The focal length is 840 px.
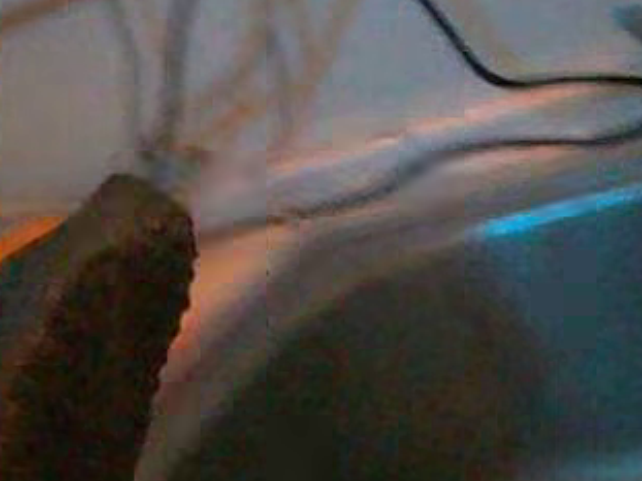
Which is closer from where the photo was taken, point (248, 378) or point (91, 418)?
point (91, 418)

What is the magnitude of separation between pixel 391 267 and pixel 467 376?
7.0 cm

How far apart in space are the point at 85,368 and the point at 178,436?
27.0cm

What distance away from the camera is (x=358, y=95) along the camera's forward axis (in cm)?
53.3

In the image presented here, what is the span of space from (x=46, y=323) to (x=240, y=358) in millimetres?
320

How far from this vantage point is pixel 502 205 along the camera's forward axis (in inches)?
17.54

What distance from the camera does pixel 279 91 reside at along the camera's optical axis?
21.61 inches

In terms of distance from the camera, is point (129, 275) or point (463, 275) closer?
point (129, 275)

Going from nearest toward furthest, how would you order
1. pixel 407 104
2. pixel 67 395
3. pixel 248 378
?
pixel 67 395, pixel 248 378, pixel 407 104

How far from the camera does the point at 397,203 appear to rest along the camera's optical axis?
1.682ft

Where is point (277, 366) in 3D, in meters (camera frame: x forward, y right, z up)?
(0.388, -0.019, -0.057)

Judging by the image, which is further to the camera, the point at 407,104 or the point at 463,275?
the point at 407,104

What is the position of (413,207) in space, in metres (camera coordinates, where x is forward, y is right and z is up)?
(0.494, 0.056, 0.021)

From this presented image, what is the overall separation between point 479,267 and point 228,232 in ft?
0.693

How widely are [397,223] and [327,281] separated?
0.065 meters

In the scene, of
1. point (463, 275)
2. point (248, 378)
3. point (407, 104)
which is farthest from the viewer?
point (407, 104)

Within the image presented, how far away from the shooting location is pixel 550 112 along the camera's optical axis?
18.92 inches

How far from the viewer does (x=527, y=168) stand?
478mm

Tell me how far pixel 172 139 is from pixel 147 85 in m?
0.040

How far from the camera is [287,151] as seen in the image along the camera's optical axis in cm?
56.7

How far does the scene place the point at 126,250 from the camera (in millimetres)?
82

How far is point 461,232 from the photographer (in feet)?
1.438

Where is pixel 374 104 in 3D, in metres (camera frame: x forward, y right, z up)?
(0.532, 0.035, 0.089)
